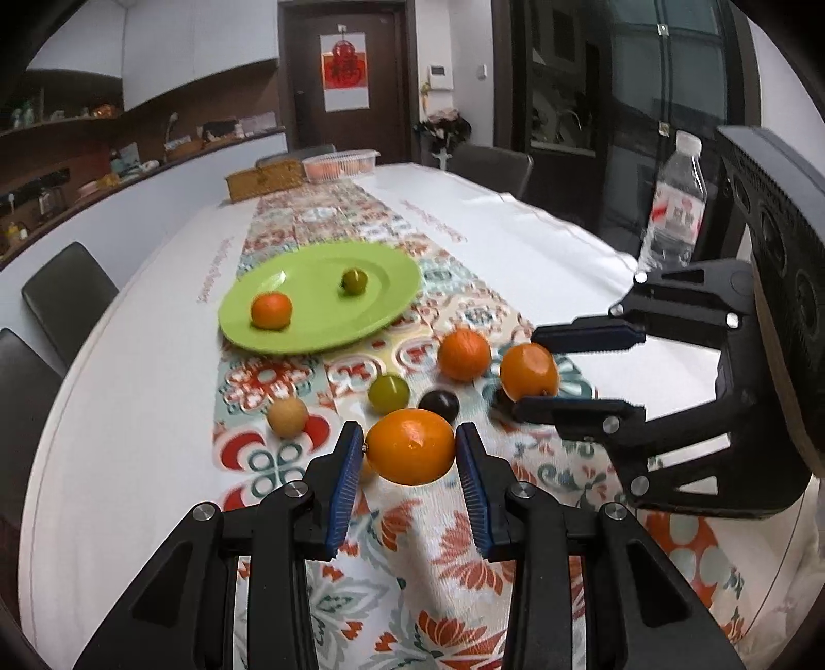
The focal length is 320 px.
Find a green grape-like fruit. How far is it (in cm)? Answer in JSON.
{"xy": [388, 393], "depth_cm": 20.4}
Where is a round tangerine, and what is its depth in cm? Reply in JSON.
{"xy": [464, 354], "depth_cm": 21.8}
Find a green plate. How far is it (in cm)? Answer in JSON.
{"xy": [320, 335], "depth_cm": 25.7}
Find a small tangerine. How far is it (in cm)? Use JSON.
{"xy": [271, 310], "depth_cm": 26.7}
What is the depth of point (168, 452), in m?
0.185
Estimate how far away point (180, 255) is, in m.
0.525
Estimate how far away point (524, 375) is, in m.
0.143
